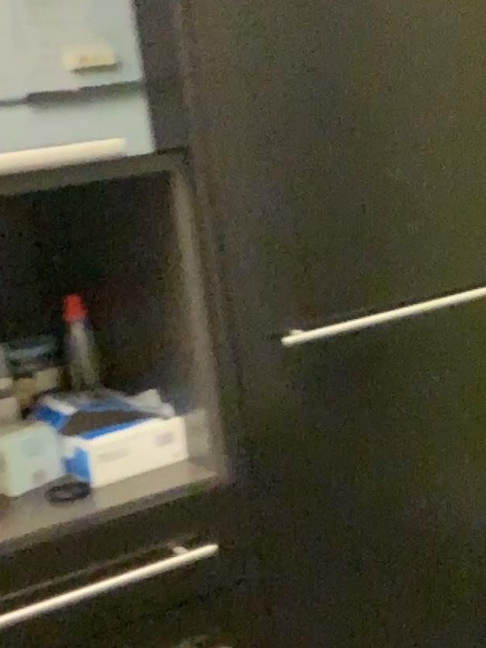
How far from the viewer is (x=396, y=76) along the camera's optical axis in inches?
59.0

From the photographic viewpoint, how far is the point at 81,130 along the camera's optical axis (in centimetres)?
132

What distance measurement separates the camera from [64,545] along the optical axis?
1.38 metres

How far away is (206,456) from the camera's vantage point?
4.86ft

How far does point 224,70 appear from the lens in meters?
1.39

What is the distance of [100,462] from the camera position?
147cm

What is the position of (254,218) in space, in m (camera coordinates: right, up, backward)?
(0.01, 0.12, -1.44)

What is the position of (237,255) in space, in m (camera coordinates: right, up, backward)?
(-0.01, 0.08, -1.44)

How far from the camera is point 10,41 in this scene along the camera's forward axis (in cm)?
129

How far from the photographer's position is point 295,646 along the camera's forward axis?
1.54 meters

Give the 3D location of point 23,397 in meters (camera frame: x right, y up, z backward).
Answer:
(-0.28, -0.09, -1.65)

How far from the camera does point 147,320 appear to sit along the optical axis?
1.62m
